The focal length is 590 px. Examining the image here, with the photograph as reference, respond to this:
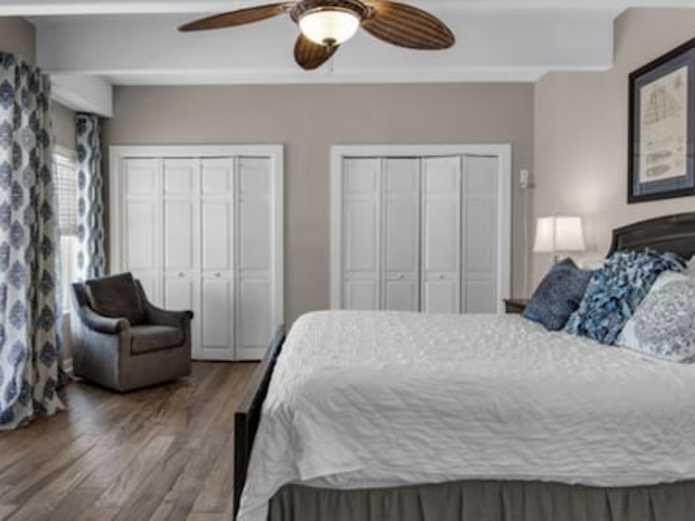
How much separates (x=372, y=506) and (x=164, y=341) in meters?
3.04

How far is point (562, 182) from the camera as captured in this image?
497 centimetres

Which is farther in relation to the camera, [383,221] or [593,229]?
[383,221]

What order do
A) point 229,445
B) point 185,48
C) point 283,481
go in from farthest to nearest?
point 185,48 > point 229,445 > point 283,481

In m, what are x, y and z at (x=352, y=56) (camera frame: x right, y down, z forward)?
(0.03, -1.46, 4.25)

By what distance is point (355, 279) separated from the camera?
5638 millimetres

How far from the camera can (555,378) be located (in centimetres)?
206

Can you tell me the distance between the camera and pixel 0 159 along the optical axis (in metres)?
3.56

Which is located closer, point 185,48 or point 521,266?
point 185,48

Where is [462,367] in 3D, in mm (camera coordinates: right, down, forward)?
(403, 381, 2157)

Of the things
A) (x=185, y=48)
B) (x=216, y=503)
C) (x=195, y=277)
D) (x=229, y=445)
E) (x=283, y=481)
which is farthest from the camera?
(x=195, y=277)

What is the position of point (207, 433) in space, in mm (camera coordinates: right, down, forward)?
(-852, 1047, 3547)

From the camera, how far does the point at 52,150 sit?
407 centimetres

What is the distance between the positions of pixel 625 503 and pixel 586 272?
156 centimetres

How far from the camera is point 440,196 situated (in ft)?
18.4

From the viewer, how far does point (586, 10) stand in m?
4.00

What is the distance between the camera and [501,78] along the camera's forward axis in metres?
5.44

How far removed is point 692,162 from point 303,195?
3.18 metres

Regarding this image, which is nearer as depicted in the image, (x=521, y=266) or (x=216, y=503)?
(x=216, y=503)

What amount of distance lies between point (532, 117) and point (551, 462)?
4300 millimetres

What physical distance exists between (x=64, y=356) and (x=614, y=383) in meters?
4.43

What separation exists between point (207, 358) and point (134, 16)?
10.1 ft

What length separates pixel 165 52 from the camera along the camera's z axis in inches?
161
